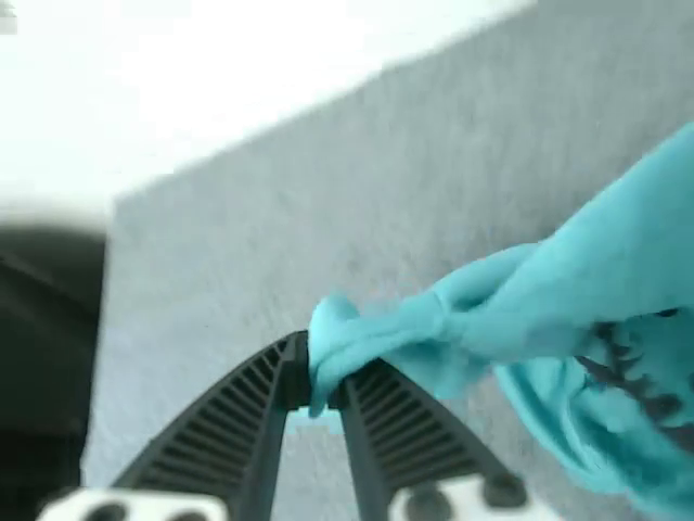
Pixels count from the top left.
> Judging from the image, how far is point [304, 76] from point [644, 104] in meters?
About 0.298 m
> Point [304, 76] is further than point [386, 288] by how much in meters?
About 0.089 m
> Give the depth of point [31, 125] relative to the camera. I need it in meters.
About 0.506 m
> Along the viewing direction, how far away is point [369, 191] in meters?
About 0.439 m
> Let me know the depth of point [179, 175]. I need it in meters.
About 0.575 m
